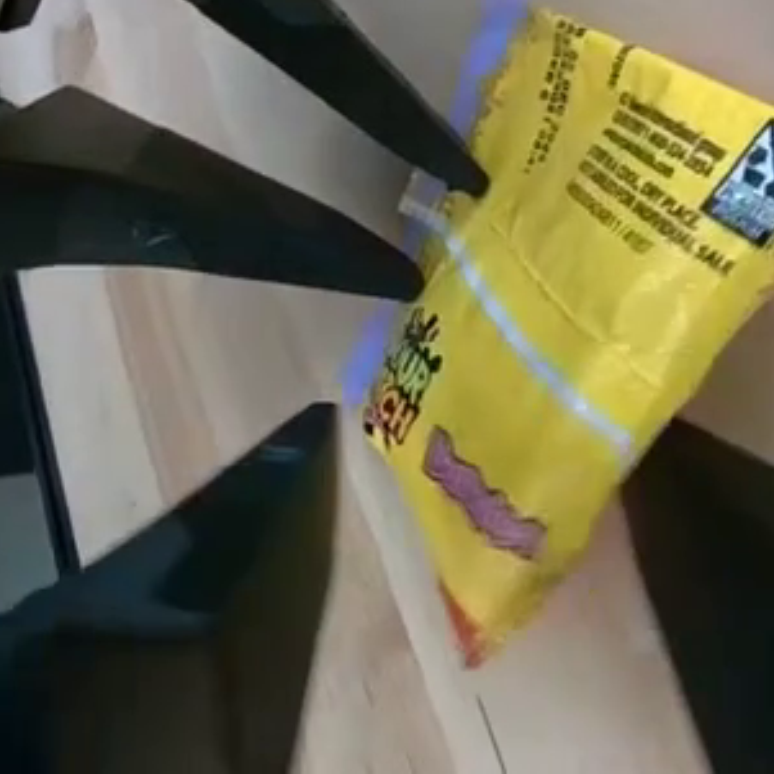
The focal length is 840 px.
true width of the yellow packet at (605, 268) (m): 0.071
